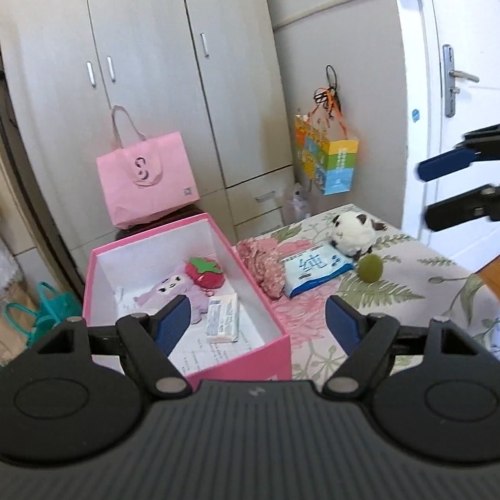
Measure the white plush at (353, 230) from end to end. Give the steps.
Physical size ≈ 7.7 cm
Edge pixels: (341, 253), (364, 213)
Size in the image = √((364 − 341)² + (253 − 213)²) = 46 px
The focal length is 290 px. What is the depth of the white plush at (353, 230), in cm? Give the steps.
Depth = focal length × physical size / size in the image = 290 × 7.7 / 46 = 48.5 cm
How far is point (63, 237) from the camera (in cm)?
95.8
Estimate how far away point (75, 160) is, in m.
0.878
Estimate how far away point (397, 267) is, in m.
0.445
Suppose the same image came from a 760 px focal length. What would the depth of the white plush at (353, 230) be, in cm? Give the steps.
Depth = focal length × physical size / size in the image = 760 × 7.7 / 46 = 127.2 cm
